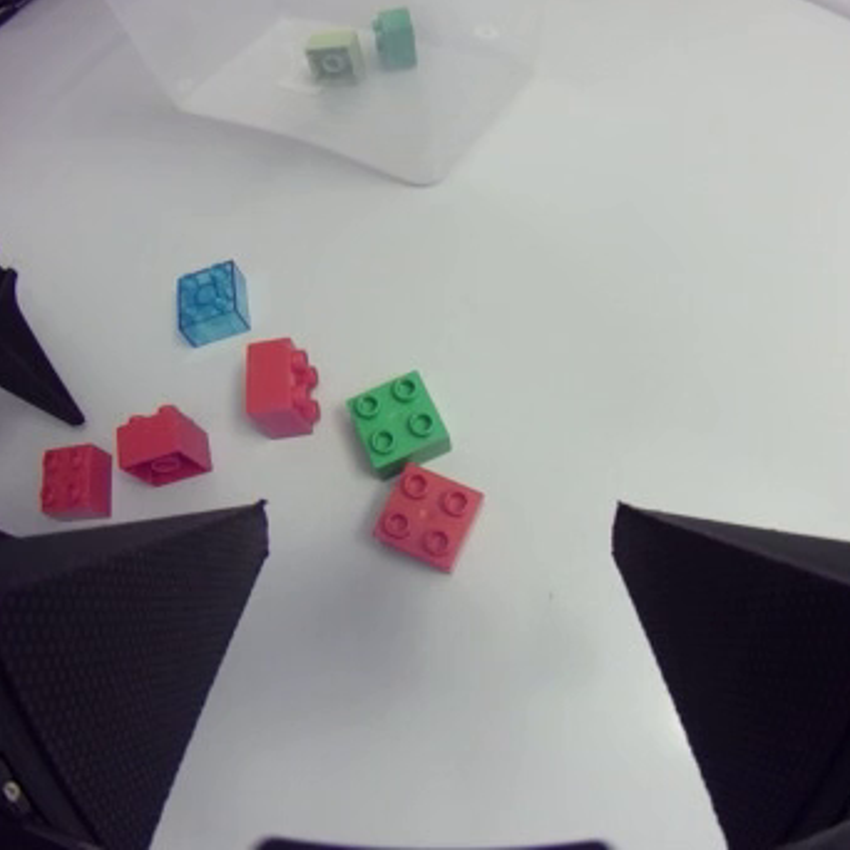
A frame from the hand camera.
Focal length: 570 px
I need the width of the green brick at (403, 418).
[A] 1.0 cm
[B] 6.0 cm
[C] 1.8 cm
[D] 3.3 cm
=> D
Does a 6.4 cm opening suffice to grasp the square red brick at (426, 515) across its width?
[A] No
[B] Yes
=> B
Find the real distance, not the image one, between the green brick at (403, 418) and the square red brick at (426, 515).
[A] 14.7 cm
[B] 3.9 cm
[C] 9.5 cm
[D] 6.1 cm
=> B
